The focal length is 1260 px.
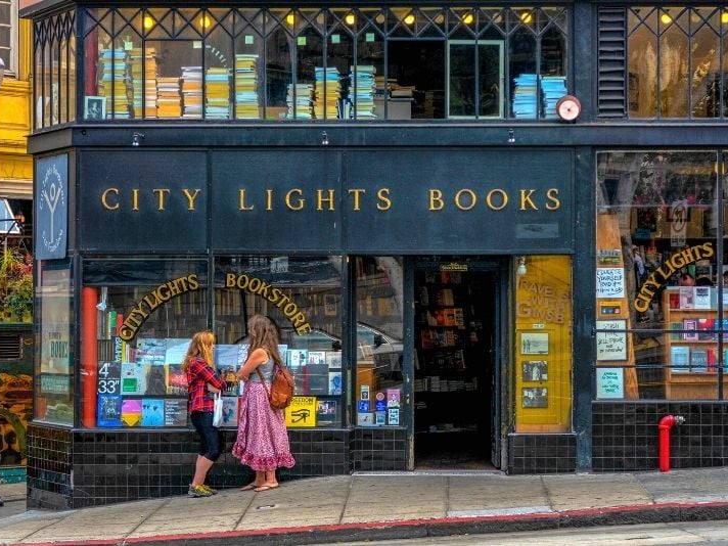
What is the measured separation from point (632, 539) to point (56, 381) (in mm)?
6734

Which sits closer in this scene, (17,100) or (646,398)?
(646,398)

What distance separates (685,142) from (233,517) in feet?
20.1

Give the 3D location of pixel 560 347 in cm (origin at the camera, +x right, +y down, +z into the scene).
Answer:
(212, 80, 1349)

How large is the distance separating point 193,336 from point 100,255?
1395 mm

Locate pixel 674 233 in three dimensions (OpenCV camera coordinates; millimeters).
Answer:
(3326, -422, 13442)

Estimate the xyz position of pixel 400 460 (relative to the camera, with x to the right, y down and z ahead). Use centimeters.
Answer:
(39, 204, 1365)

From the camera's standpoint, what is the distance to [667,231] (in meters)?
13.5

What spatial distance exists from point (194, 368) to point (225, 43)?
359 centimetres

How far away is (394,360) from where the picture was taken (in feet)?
45.0

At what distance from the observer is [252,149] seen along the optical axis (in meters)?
13.6

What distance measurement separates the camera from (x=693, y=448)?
13309 millimetres

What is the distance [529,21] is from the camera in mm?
13526

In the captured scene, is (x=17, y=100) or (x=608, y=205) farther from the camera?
(x=17, y=100)

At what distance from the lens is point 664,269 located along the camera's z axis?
44.2 feet

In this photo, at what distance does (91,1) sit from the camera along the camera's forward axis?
13.7 m

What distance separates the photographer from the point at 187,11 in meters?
13.7

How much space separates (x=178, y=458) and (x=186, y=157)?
3.24 meters

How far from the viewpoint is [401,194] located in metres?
13.5

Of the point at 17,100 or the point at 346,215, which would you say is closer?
the point at 346,215

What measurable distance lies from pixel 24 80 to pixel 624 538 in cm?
1452
